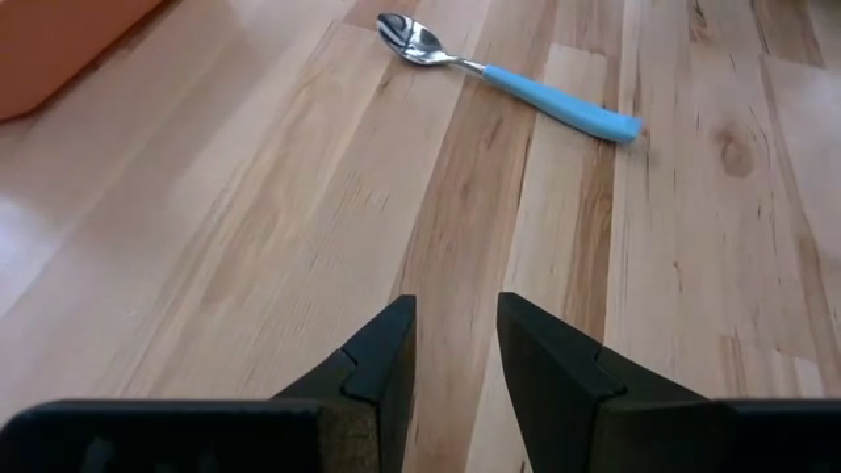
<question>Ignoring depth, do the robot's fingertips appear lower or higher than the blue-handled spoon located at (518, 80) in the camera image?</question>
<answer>lower</answer>
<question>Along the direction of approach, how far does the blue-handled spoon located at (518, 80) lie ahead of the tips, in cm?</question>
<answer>14.8</answer>
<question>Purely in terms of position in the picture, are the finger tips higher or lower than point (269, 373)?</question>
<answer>higher</answer>
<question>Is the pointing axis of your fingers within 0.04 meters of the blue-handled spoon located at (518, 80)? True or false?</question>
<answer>false</answer>
